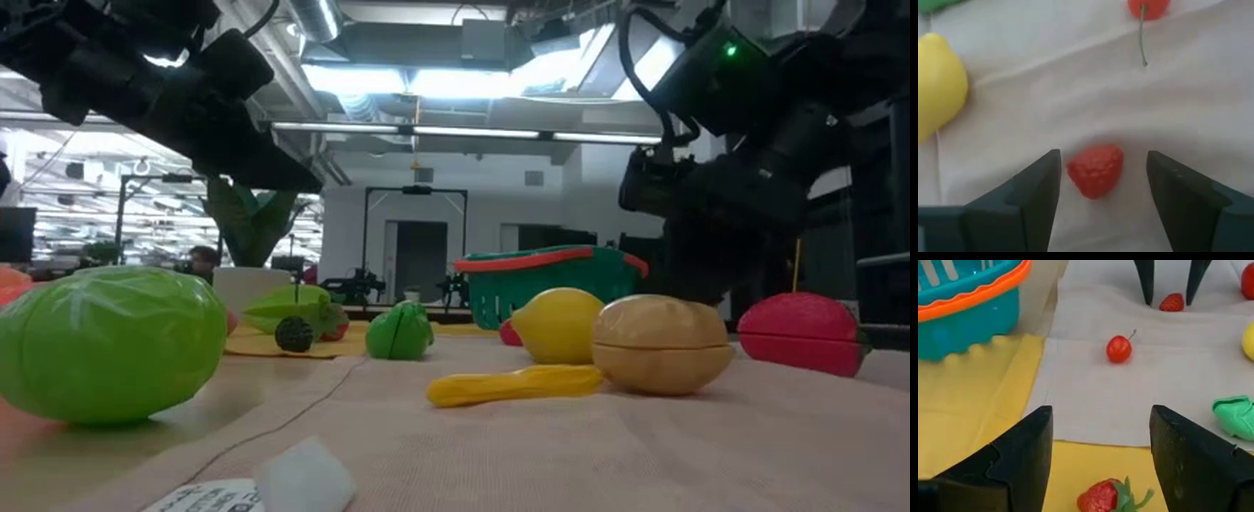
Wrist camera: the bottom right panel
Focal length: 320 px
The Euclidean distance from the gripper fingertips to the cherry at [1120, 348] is 19.7 cm.
